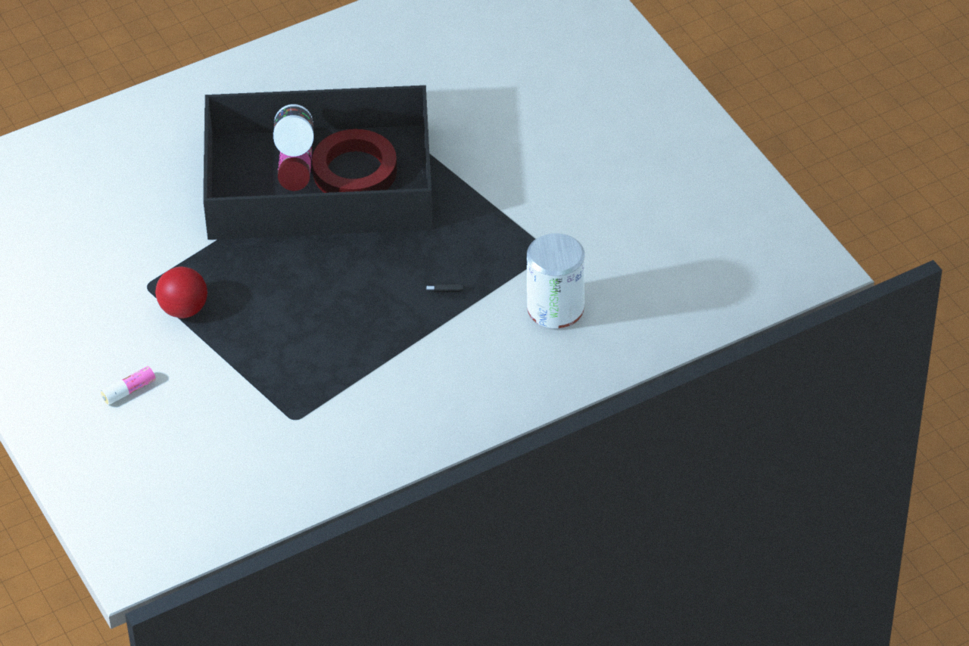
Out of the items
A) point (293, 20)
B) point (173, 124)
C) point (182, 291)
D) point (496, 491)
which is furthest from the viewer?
point (293, 20)

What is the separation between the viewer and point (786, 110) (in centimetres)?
542.2

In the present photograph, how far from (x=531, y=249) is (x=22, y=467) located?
2.293 ft

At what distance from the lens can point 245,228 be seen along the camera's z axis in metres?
4.14

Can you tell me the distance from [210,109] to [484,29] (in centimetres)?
43.0

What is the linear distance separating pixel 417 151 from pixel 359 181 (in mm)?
112

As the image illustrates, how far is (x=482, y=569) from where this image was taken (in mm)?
3863

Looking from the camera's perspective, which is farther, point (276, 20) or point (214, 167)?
point (276, 20)

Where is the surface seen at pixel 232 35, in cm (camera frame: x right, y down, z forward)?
(-44.9, -51.3, 556.8)

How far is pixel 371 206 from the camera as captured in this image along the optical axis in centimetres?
412.5

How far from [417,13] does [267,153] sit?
1.133 feet

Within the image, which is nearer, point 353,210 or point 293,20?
point 353,210

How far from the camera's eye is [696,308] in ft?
13.34

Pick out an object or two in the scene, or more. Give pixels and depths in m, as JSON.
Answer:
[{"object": "plug", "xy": [446, 287], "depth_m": 4.081}]

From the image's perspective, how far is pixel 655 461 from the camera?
153.33 inches

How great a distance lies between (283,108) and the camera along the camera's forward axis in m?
4.17

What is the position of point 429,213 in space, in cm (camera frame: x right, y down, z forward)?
(-7.3, -14.5, 414.0)

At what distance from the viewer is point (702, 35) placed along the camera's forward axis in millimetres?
5549
